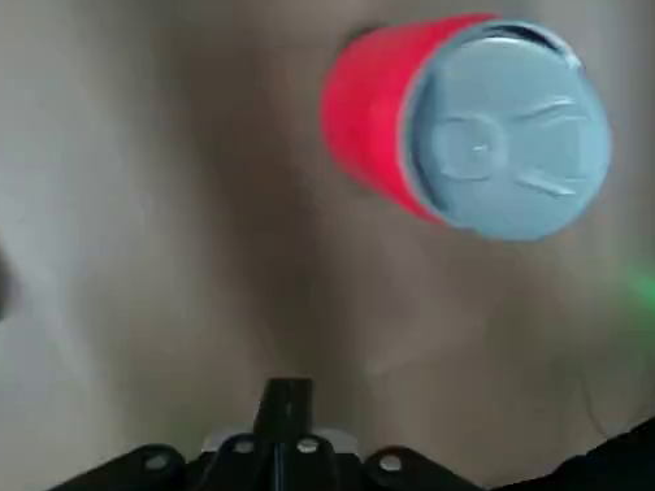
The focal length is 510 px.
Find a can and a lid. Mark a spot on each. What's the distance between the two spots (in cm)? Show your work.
Can: pixel (469, 117), depth ≈ 40.1 cm
Lid: pixel (507, 140), depth ≈ 41.0 cm
Offset in the image plane ≈ 3.8 cm
Depth offset = 41.0 - 40.1 = 0.9 cm
Total distance = √(offset in the image plane² + depth offset²) = √(3.8² + 0.9²) = 3.9 cm
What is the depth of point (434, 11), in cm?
56.2
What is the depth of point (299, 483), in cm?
9.8
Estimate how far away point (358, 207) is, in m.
0.613
